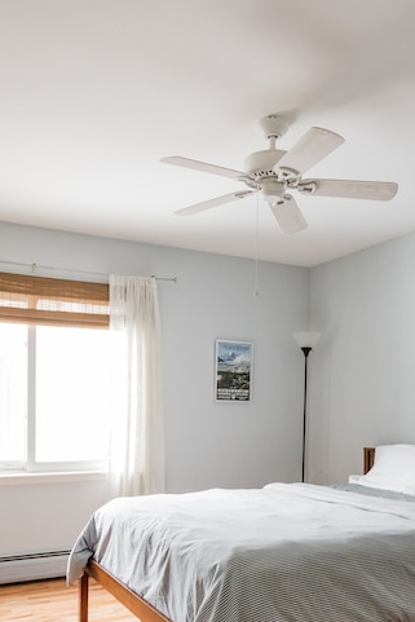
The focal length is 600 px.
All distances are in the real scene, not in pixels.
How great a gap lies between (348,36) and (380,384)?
3023 millimetres

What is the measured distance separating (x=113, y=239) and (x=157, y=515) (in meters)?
2.62

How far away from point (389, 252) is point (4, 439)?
3326mm

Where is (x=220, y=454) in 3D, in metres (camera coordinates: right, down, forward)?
(0.11, 1.27, 5.12)

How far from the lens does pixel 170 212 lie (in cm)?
430

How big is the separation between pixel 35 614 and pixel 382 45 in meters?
3.56

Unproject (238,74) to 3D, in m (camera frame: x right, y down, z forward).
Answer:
(0.13, -0.92, 2.59)

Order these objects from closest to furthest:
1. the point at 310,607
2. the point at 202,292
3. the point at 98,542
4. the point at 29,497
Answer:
the point at 310,607, the point at 98,542, the point at 29,497, the point at 202,292

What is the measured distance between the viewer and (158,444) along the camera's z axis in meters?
4.71

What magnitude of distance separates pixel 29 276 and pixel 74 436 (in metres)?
1.27

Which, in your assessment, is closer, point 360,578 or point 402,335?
point 360,578

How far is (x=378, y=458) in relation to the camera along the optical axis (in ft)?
14.0

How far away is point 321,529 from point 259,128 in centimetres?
192

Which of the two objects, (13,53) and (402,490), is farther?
(402,490)

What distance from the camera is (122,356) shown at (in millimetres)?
4743

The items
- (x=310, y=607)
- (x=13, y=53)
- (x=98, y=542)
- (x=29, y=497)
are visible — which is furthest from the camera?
(x=29, y=497)

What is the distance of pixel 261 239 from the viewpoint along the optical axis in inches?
193

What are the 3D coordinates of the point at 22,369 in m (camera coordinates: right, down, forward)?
(-1.41, 0.47, 4.61)

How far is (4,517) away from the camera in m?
4.26

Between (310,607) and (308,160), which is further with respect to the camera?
(308,160)

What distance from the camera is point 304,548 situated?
89.1 inches

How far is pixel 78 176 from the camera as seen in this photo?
373cm

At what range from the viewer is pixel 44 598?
3886mm
